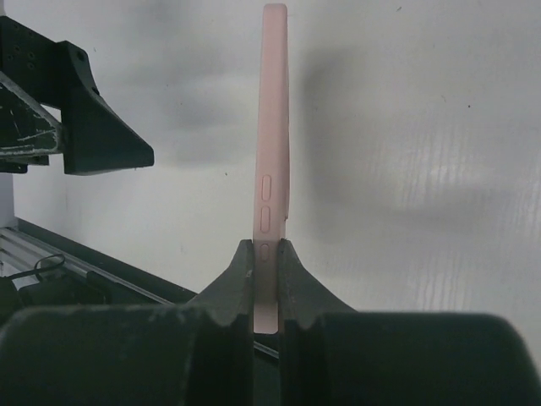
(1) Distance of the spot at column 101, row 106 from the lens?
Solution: 23.7 cm
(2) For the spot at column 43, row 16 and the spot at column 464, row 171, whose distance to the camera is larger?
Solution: The spot at column 43, row 16
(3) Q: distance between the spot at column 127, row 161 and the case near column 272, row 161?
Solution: 14.3 cm
